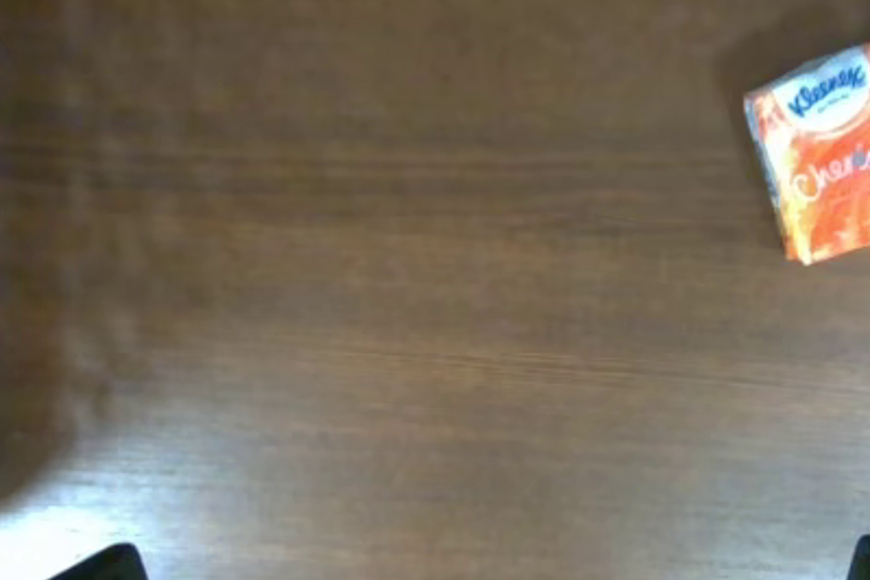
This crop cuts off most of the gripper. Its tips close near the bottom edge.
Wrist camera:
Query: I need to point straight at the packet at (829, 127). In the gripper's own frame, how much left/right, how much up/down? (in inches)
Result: Right 5.1 inches; up 0.8 inches.
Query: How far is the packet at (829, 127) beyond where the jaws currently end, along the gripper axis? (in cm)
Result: 21.5 centimetres.
